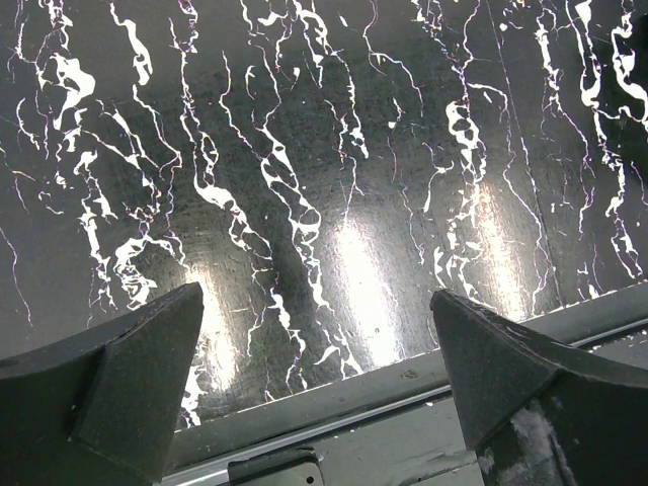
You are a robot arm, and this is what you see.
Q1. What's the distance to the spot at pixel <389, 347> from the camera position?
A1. Its depth is about 33.4 cm.

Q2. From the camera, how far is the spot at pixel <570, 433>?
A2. The depth is 7.0 cm.

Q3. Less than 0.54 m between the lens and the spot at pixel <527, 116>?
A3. yes

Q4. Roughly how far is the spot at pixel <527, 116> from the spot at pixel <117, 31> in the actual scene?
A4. It's about 35.0 cm.

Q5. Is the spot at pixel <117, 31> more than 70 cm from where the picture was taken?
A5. no

